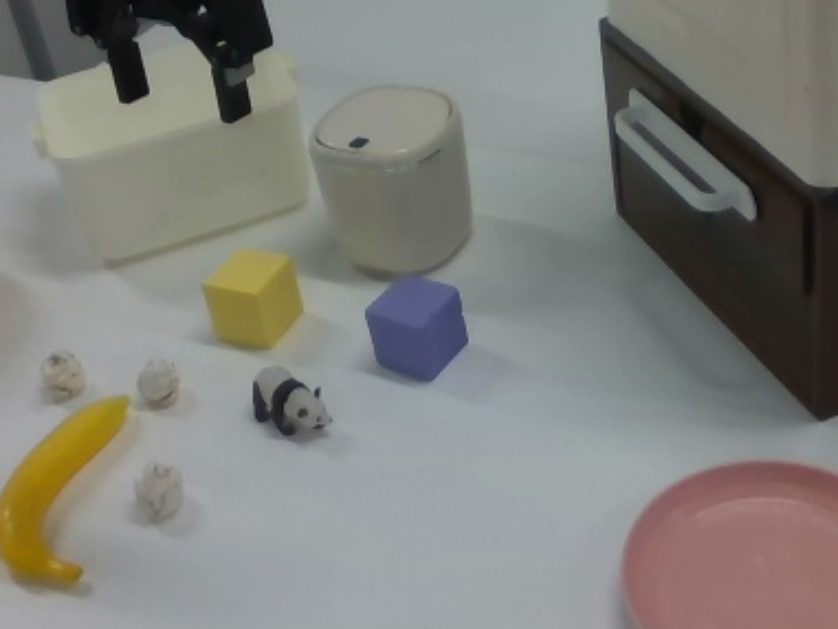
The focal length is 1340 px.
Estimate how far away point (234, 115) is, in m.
0.82
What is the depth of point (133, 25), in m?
0.86
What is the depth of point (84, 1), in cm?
85.0
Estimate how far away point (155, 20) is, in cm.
81.9
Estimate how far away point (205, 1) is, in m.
0.82
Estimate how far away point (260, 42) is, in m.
0.80
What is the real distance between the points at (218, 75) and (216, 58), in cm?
1.3
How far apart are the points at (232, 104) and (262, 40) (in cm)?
4.7
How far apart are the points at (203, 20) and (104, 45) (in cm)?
9.1
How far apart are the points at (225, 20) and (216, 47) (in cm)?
2.3
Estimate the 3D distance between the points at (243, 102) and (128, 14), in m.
0.09
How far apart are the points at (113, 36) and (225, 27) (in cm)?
10.4
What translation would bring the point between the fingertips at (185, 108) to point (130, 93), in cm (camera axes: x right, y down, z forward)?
-4.0, -1.1, 1.7
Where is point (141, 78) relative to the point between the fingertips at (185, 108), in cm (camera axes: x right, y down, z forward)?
-3.4, -2.2, 2.2
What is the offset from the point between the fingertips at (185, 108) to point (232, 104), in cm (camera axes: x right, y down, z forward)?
3.7, 0.0, -3.8
